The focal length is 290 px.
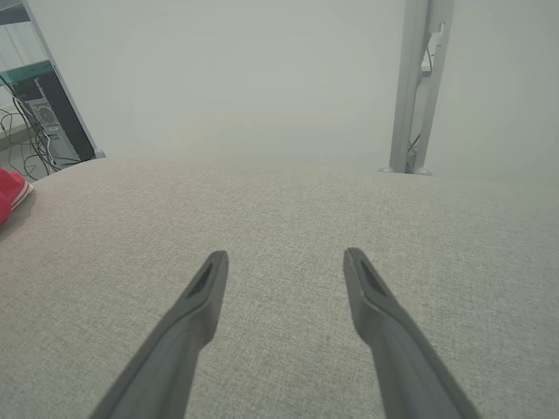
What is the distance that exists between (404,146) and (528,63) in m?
0.23

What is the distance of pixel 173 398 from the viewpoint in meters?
0.06

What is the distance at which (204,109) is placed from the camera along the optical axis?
2.471 feet

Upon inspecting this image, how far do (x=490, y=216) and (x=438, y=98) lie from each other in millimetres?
370

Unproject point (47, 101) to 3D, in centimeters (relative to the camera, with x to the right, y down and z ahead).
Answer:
(-116.9, -54.4, 146.9)

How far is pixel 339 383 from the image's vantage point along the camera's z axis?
14.5 centimetres

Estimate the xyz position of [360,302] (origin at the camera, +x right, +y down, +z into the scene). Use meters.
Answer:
(0.024, 0.028, 0.083)

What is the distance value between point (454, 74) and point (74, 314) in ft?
2.07

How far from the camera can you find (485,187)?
0.30 meters

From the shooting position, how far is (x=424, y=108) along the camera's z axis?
1.837 ft

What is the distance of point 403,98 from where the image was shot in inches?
22.11

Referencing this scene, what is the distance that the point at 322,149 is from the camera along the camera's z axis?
2.232 ft

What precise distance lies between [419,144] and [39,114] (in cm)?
182.0

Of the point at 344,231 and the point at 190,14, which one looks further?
the point at 190,14

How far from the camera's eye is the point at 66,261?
0.27 meters

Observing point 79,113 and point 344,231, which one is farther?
point 79,113

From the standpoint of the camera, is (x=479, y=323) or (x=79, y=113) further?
(x=79, y=113)
